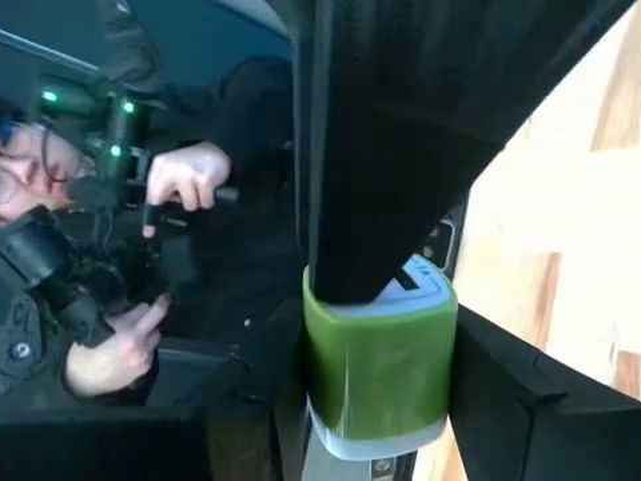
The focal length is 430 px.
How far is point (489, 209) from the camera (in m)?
0.36
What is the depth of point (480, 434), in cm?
7.5
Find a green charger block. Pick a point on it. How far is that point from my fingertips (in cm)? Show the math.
Where the fingertips would meet: at (381, 317), depth ≈ 10.9 cm
Green charger block: at (381, 340), depth ≈ 8.0 cm
Ahead = object depth − fingertip depth = 8.0 − 10.9 = -2.9 cm
Right of the fingertips ≈ -0.3 cm
Down from the fingertips ≈ -0.1 cm
Distance = √(ahead² + right² + down²) = √((-2.9)² + (-0.3)² + (-0.1)²) = 2.9 cm
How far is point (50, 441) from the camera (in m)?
0.04
